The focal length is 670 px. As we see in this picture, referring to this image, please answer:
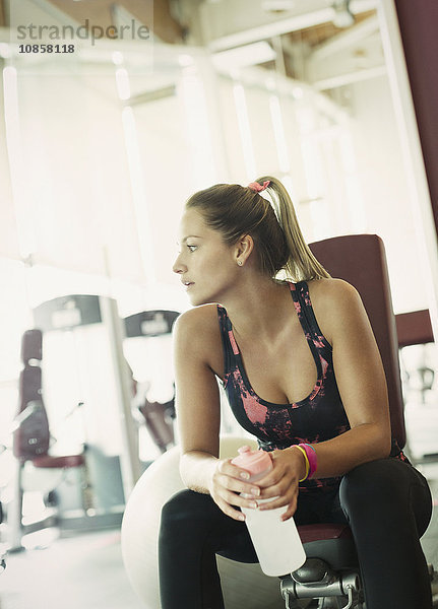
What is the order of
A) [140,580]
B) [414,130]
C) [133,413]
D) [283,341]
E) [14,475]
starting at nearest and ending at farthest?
[283,341] → [140,580] → [414,130] → [14,475] → [133,413]

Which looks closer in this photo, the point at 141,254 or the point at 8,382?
the point at 8,382

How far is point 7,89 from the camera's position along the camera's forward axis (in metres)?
3.24

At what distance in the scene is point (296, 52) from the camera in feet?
15.8

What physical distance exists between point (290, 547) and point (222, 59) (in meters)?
3.87

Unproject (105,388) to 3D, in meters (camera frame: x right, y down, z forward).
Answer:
(-0.59, 0.43, 3.47)

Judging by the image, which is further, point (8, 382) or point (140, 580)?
point (8, 382)

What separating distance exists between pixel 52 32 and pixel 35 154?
64 centimetres

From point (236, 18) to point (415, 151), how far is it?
2597 millimetres

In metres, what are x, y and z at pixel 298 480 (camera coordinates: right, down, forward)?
(0.12, 0.27, 1.03)

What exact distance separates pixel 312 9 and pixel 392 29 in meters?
2.12

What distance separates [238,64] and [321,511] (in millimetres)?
3892

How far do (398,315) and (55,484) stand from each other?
1.78m

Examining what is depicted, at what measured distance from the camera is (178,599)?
104cm

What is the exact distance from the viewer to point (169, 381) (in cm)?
396

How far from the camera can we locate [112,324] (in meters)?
3.46

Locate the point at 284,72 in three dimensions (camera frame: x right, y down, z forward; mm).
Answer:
(477, -1702, 4926)

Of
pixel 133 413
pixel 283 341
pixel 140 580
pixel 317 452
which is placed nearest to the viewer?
pixel 317 452

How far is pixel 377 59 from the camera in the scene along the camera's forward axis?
4605 mm

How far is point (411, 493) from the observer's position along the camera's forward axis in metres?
1.03

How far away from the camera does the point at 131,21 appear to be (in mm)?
4098

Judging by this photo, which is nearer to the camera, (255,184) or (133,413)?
(255,184)

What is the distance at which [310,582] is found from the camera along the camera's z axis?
3.63 ft
